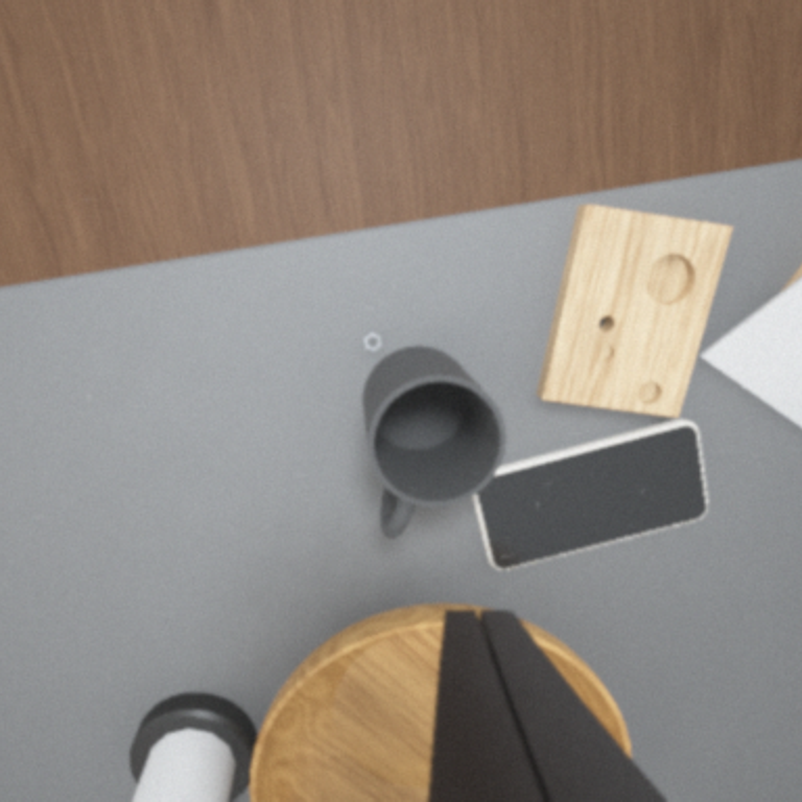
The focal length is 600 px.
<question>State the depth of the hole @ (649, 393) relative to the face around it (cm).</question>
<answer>about 0.7 cm</answer>
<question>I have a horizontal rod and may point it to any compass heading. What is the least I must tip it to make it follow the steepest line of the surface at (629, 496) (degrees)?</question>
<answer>about 0 degrees</answer>
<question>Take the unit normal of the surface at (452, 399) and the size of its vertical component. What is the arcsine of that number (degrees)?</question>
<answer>about 90 degrees</answer>
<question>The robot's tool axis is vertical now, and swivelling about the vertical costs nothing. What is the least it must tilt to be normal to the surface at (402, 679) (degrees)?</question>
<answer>about 0 degrees</answer>
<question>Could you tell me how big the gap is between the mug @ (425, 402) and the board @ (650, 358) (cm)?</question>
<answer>about 4.2 cm</answer>
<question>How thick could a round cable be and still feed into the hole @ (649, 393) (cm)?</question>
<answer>about 1.5 cm</answer>
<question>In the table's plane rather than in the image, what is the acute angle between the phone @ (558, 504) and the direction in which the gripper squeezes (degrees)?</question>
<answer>about 16 degrees</answer>
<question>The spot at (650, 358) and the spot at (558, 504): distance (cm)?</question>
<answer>about 10.9 cm</answer>
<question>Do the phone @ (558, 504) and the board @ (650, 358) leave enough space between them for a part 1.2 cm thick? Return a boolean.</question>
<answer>false</answer>
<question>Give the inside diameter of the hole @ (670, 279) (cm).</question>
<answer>about 3.0 cm</answer>
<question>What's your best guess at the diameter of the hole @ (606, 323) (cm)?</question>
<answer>about 1.0 cm</answer>
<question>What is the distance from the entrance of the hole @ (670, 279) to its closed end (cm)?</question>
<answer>about 0.9 cm</answer>
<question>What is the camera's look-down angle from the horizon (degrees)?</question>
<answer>about 74 degrees</answer>
